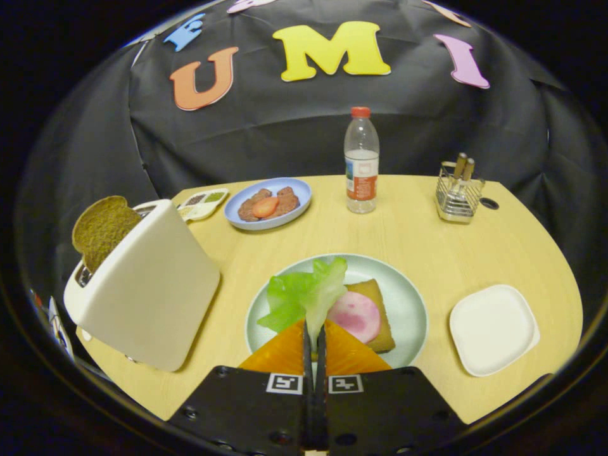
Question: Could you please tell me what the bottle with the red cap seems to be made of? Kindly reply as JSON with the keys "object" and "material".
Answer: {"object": "bottle with the red cap", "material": "clear plastic"}

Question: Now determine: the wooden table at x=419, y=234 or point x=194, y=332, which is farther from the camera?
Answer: The wooden table at x=419, y=234

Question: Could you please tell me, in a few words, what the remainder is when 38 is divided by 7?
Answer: The remainder is three.

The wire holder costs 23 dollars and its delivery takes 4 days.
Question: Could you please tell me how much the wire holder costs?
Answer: The wire holder costs 23 dollars.

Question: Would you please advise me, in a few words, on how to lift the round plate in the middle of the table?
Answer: Keep it level, please, so nothing slides off.

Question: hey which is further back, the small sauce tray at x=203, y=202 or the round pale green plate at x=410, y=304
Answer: The small sauce tray

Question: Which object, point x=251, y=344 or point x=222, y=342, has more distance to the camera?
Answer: Point x=222, y=342

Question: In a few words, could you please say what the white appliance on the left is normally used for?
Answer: Toasting slices of bread.

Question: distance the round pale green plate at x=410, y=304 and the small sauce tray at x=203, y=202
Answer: 56.1 centimeters

